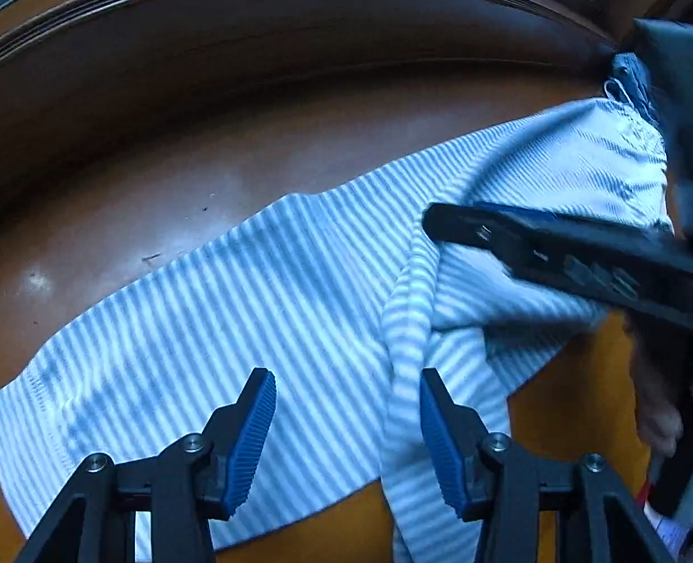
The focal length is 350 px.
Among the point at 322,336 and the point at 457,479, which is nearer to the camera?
the point at 457,479

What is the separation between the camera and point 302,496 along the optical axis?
121 millimetres

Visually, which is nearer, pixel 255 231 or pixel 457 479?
pixel 457 479

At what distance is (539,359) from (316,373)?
0.12m

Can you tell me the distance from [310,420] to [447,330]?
74mm

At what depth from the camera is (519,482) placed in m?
0.06

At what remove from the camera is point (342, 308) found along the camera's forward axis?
0.513 feet

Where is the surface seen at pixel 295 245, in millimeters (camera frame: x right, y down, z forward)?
(-23, -17, 159)

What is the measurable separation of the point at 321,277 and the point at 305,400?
0.183 ft

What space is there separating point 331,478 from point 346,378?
0.04 meters

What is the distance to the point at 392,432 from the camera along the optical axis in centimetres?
12.8

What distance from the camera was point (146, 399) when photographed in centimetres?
11.9

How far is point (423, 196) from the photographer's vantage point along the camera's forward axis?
20.0 centimetres

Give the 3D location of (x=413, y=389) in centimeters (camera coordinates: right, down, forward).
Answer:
(2.7, 4.3, 13.2)

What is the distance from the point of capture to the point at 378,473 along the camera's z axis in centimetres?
13.0

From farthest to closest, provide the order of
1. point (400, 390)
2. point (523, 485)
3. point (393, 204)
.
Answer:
point (393, 204), point (400, 390), point (523, 485)

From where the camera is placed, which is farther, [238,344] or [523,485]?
[238,344]

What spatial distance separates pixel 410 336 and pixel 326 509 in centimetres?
8.2

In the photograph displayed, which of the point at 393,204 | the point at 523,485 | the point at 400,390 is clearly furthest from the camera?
the point at 393,204

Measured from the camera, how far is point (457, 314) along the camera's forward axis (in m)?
0.16

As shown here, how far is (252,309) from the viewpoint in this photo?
14.6 cm

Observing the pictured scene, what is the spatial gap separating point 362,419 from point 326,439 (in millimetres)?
18

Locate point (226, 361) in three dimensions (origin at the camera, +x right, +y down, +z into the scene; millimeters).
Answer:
(-50, 33, 136)
